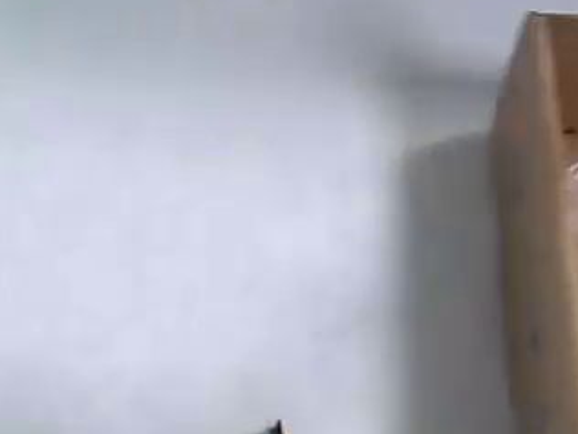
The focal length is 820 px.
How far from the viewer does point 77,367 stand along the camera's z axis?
0.23 m

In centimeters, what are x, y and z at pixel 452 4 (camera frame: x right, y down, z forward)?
(6.0, -7.8, 30.6)

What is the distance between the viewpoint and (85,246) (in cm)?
25.1

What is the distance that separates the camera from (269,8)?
11.97 inches

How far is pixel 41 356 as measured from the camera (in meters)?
0.23

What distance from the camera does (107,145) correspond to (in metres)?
0.27

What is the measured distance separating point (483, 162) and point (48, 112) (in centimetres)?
14.2

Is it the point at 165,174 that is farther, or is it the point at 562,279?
the point at 165,174

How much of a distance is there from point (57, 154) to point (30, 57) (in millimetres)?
42

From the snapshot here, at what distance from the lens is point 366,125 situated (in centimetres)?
27.6

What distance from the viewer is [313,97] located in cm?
28.2

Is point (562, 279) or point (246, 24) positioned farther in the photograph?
point (246, 24)

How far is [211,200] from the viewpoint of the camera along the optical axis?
260 millimetres

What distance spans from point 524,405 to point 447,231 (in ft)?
0.20

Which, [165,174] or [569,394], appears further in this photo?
[165,174]

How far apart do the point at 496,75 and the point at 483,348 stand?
10.5cm

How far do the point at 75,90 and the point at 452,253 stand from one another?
13.5 cm

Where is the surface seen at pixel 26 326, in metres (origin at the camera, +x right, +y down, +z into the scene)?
(-0.073, 0.031, 0.237)

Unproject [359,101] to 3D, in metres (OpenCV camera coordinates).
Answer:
(0.024, -0.039, 0.282)

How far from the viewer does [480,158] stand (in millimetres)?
269

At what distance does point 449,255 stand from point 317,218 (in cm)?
4.2
